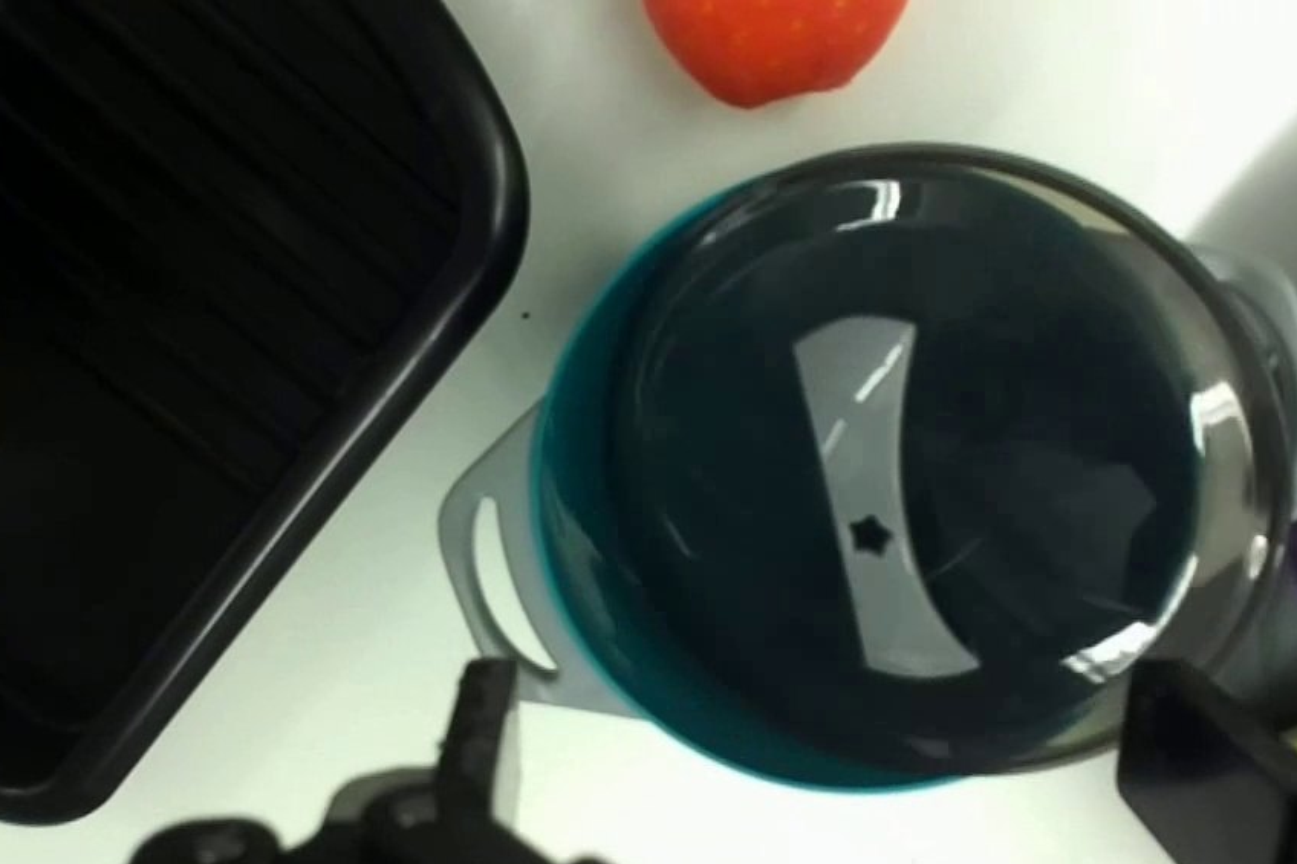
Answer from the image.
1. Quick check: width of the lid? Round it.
11 centimetres
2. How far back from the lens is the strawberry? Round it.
21 centimetres
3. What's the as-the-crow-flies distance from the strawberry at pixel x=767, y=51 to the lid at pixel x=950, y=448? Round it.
9 centimetres
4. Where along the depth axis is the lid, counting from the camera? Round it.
18 centimetres
